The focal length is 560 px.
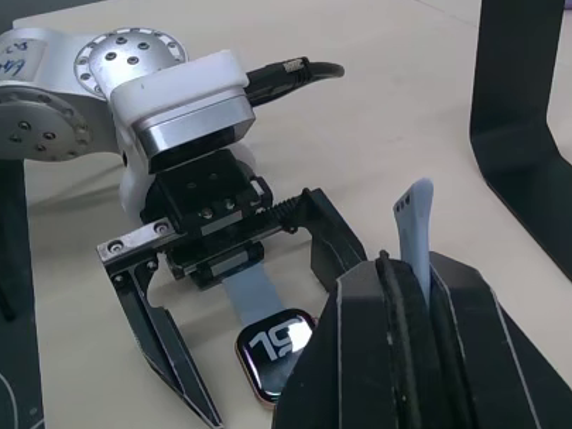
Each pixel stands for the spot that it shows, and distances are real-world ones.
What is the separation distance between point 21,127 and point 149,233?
0.317 feet

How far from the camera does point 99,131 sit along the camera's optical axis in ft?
0.954

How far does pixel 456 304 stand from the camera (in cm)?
7.0

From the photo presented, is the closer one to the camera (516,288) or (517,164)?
(516,288)

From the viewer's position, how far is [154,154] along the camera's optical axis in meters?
0.211

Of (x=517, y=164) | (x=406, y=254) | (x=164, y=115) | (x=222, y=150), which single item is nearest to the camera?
(x=406, y=254)

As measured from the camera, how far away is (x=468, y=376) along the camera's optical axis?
0.200 ft

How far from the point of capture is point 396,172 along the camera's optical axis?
336 millimetres

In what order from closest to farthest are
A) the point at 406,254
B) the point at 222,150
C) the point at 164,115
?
the point at 406,254
the point at 164,115
the point at 222,150

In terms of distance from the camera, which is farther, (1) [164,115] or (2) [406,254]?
(1) [164,115]

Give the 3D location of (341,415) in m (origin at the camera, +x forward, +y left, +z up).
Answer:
(0.060, -0.006, -0.022)

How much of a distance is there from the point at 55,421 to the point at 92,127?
13.8 cm

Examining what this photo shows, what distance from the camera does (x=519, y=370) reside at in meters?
0.062

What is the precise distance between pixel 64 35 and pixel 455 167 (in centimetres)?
22.8

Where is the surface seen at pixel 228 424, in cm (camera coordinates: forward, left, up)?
(21.7, 2.2, -8.1)

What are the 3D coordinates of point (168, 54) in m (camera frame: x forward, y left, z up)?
(0.285, 0.058, 0.080)

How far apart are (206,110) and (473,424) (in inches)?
6.92

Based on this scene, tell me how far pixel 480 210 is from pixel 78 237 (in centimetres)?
22.6

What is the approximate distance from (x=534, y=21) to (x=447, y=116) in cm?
10.5

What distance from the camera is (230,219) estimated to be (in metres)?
0.245

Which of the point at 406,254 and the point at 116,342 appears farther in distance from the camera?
the point at 116,342

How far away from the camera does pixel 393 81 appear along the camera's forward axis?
1.417 ft

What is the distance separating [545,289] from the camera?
24.6 cm
